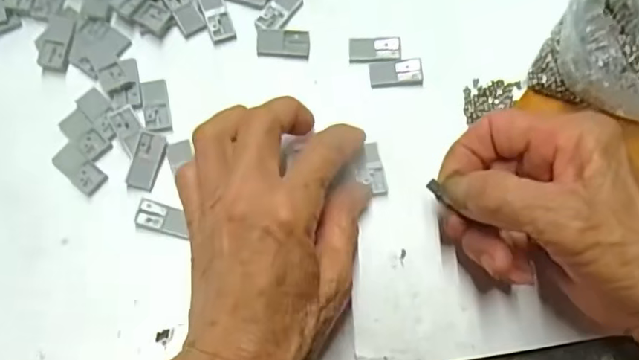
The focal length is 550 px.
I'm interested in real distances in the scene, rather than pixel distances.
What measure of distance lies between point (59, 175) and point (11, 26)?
0.089m

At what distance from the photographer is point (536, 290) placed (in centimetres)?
25.5

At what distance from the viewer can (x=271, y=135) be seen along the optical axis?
0.762ft

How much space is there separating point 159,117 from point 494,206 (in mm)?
169

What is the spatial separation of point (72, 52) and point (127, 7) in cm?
3.7

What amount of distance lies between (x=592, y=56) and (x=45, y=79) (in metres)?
0.281

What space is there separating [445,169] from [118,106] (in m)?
0.164

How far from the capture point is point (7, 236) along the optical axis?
265mm

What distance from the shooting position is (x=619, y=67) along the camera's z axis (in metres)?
0.273

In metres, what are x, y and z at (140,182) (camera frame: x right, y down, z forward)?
(-0.087, 0.001, 0.268)

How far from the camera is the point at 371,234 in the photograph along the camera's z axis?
0.870 feet

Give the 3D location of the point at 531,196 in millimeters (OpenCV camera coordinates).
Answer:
(79, 6, 204)

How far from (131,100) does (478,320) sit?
0.659 feet

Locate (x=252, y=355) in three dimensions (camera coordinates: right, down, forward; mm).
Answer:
(-24, 63, 197)

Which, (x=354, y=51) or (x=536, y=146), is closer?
(x=536, y=146)

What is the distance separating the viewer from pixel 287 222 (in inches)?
7.98

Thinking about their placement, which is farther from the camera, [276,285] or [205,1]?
[205,1]

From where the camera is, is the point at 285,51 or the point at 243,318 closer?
the point at 243,318

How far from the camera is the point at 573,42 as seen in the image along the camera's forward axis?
0.909 ft

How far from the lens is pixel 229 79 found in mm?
291

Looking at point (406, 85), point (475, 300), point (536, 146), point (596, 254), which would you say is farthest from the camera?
point (406, 85)

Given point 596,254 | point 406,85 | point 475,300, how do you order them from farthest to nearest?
point 406,85 → point 475,300 → point 596,254

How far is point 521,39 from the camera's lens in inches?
11.86
